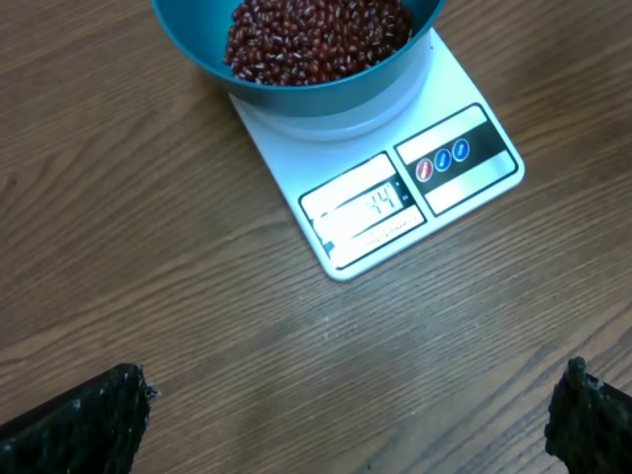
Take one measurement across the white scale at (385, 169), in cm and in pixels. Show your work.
Physical span ≈ 15.2 cm
Edges: (282, 193), (476, 87)
Span in the image = √((476 - 282)² + (193 - 87)²) = 221 px
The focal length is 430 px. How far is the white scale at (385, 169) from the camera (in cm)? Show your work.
Distance = focal length × physical span / span in the image = 430 × 15.2 / 221 = 29.6 cm
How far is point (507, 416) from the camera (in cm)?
26.4
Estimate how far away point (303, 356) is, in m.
0.277
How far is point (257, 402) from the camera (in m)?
0.271
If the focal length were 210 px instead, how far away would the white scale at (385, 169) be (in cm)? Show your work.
Distance = focal length × physical span / span in the image = 210 × 15.2 / 221 = 14.4 cm
